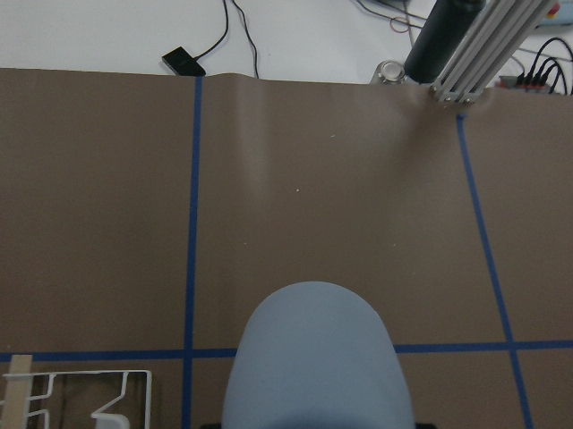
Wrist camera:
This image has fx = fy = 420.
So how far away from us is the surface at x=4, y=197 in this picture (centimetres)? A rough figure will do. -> 51 centimetres.
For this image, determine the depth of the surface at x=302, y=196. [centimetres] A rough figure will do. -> 57 centimetres.
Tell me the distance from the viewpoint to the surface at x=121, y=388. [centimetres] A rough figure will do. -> 45 centimetres.
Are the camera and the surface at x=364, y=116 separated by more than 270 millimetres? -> Yes.
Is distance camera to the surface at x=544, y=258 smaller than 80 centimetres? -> Yes.
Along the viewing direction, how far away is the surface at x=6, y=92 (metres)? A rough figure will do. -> 0.57 metres.
